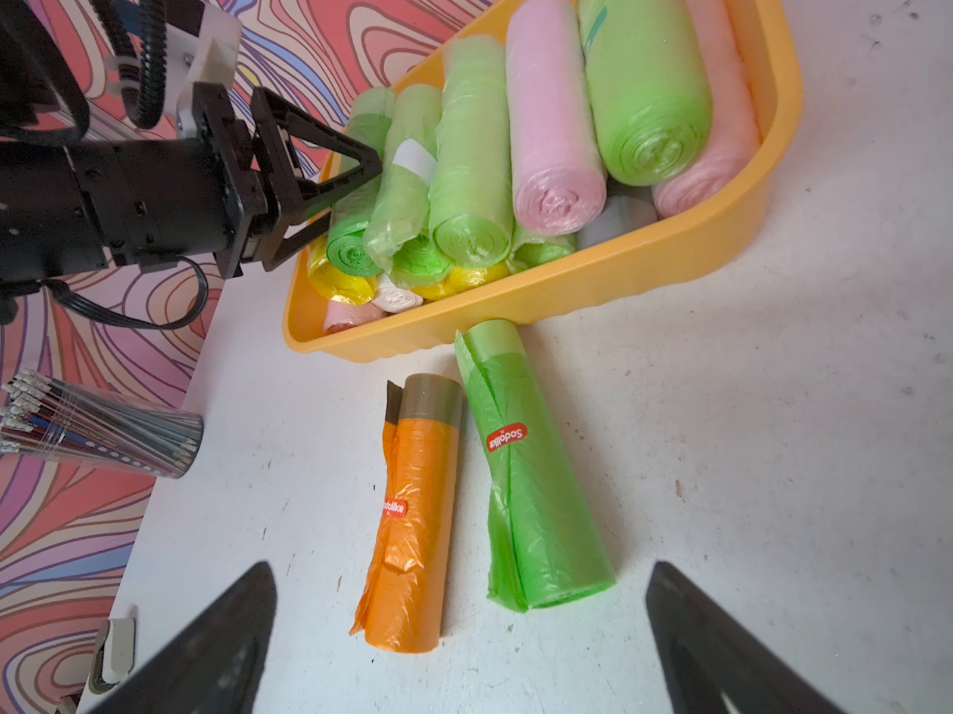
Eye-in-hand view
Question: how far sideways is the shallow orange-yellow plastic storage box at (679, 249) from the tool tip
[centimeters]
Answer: right by 9.6

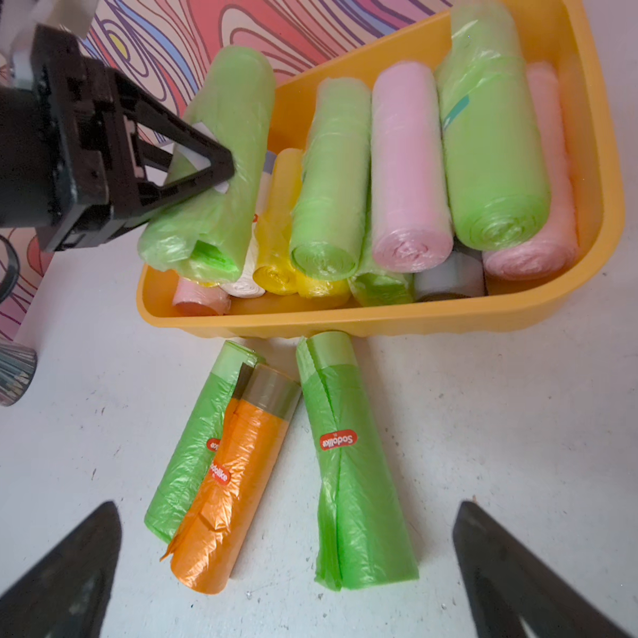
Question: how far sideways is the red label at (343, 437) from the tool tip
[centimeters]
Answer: right by 3.5

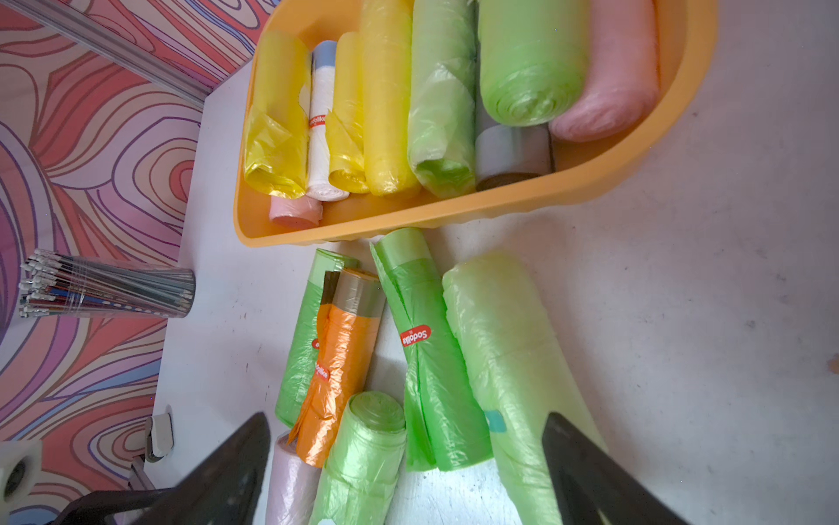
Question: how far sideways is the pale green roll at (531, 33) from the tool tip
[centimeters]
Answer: right by 5.2

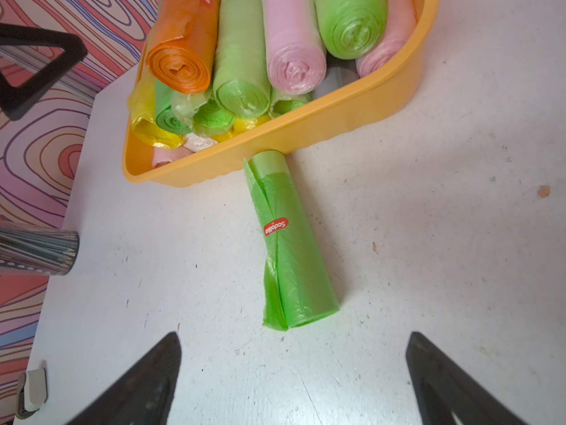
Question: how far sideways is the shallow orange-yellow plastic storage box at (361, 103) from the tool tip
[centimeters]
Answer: right by 4.8

